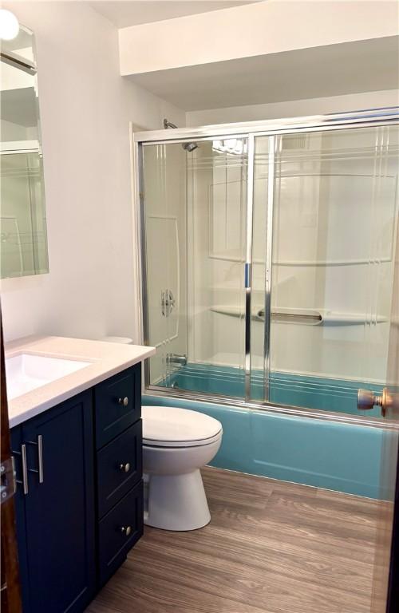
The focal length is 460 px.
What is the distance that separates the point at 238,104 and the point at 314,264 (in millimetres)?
1234

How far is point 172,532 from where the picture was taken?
2.06 m

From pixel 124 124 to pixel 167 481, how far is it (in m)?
1.91

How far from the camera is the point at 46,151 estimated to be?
1.99 meters

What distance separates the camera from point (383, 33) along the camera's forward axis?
2.07 meters

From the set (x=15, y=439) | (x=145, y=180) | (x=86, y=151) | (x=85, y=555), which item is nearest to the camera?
(x=15, y=439)

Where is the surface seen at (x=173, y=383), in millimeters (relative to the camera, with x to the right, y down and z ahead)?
(-171, 509, 3053)

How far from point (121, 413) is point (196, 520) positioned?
759 mm

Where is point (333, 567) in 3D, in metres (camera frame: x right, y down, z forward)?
(0.53, 1.04, 1.84)

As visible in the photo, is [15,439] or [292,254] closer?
[15,439]

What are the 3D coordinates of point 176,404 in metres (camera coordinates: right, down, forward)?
(-0.14, 0.59, 2.78)

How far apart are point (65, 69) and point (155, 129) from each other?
93cm

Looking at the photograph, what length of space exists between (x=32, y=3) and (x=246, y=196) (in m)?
1.54

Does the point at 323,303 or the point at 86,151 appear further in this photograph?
the point at 323,303

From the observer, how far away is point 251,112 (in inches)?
129

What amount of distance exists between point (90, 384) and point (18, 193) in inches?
34.5

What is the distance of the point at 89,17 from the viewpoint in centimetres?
223

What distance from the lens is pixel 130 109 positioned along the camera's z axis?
2.66 metres

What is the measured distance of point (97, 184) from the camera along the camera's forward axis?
2383mm

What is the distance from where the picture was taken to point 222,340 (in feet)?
10.8

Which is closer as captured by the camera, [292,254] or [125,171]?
[125,171]

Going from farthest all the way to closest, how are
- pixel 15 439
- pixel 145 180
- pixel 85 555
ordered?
pixel 145 180, pixel 85 555, pixel 15 439

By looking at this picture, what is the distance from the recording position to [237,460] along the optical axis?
8.53 feet
